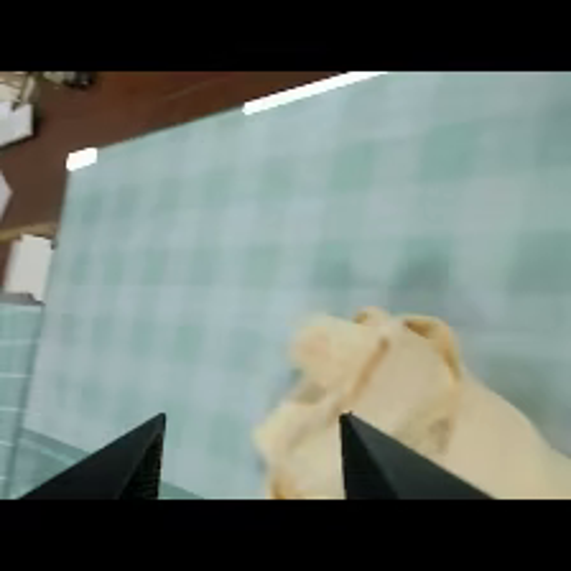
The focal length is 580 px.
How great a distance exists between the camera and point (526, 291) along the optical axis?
0.339 meters

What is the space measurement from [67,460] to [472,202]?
53.7cm

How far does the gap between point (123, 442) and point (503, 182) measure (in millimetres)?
296

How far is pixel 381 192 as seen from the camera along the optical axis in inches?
16.67

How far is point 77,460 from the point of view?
677 mm

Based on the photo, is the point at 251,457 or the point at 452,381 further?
the point at 251,457

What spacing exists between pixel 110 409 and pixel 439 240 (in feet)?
1.324

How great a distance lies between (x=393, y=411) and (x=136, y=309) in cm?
35.5

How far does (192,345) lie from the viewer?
551 mm

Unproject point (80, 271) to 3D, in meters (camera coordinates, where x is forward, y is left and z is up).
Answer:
(0.735, 0.211, 0.059)

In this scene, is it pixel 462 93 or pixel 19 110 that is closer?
pixel 462 93

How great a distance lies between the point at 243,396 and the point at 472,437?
212 millimetres

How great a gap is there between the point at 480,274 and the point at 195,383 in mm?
278

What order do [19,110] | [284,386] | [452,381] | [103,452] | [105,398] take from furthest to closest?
[19,110] > [105,398] > [284,386] > [452,381] > [103,452]

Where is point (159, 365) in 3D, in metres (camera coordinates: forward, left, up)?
(0.585, 0.089, -0.047)

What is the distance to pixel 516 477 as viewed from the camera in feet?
1.021

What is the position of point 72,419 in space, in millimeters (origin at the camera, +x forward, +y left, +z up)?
(695, 208, -120)

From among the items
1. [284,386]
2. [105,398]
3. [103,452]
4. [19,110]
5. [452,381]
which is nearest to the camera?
[103,452]

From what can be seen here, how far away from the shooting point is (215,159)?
0.571m

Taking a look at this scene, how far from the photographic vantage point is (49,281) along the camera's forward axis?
788 mm

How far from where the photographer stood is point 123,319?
0.644m

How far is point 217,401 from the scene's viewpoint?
0.515 metres
